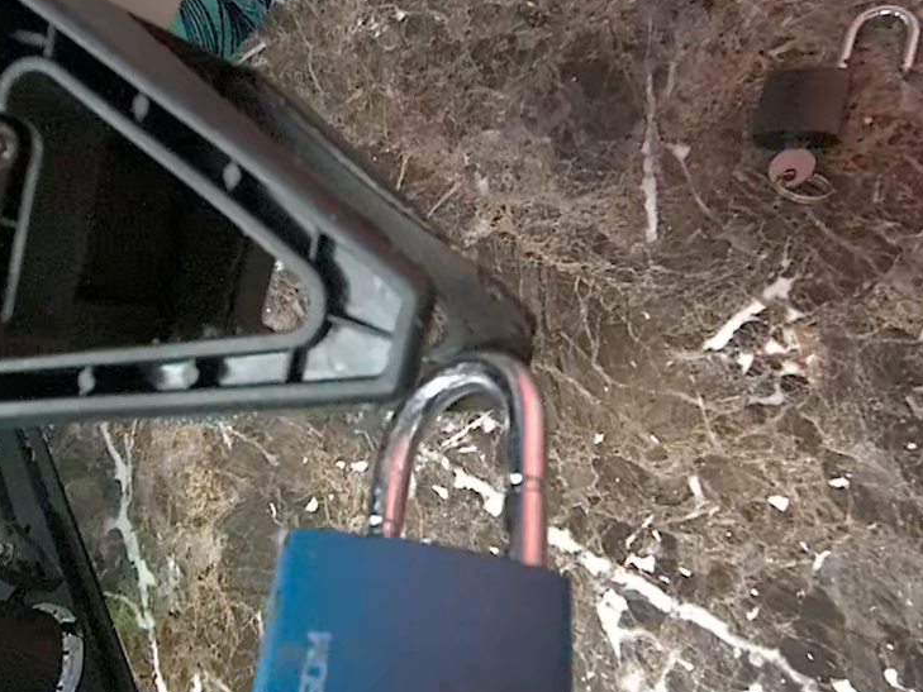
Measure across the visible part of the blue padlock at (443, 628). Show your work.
Physical span ~ 3.5 cm
Edge pixels: (268, 622), (569, 633)
Span in pixels = sqrt((569 - 268)**2 + (633 - 622)**2) = 301 px
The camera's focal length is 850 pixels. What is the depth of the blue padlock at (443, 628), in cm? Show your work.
Distance = focal length * physical span / span in pixels = 850 * 3.5 / 301 = 9.9 cm
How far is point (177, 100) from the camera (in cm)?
11.4
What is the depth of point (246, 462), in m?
0.453
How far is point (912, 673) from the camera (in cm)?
25.8
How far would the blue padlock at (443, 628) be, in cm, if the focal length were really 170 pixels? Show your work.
Distance = focal length * physical span / span in pixels = 170 * 3.5 / 301 = 2.0 cm
